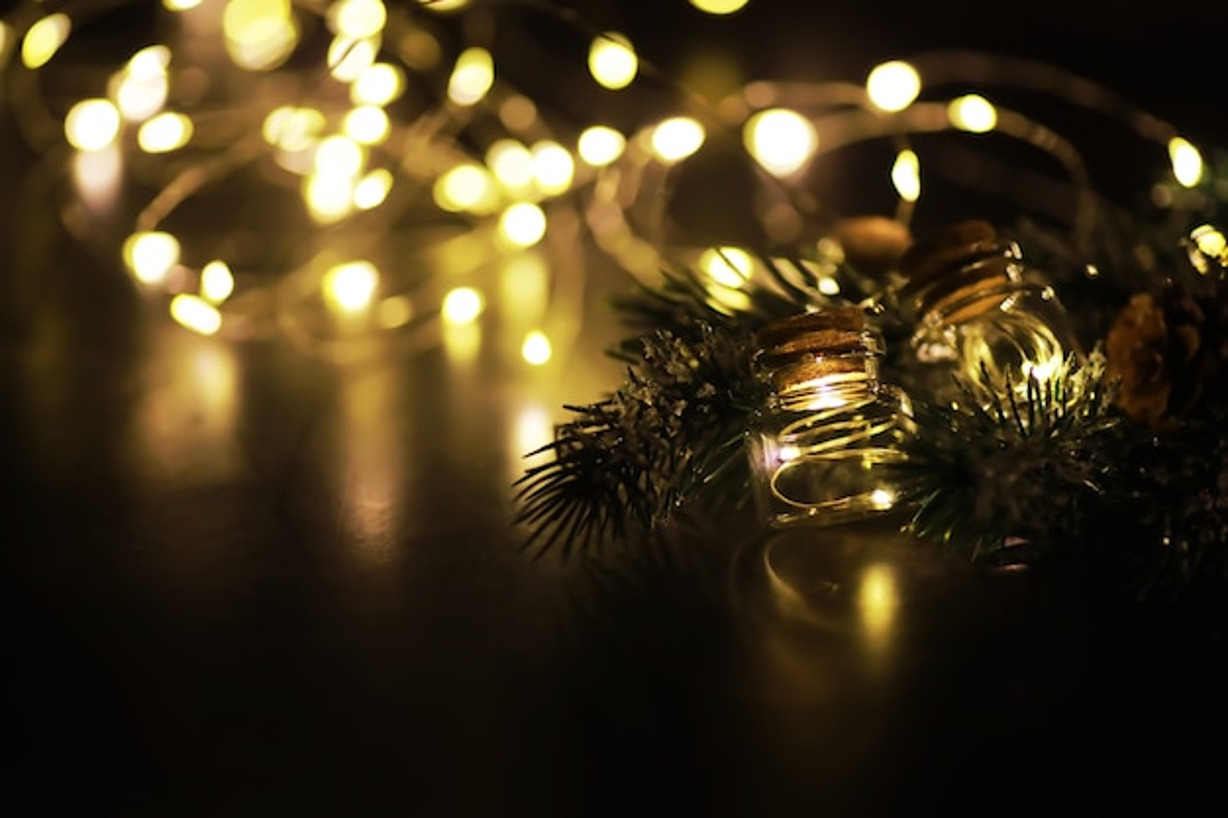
(1) The transparent glass bauble at 824,422 width in inches? Number only.
Solution: 1.1
(2) What is the direct line distance between the transparent glass bauble at 824,422 and the evergreen sprig at 662,414 in inches? Number only.
Solution: 1.1
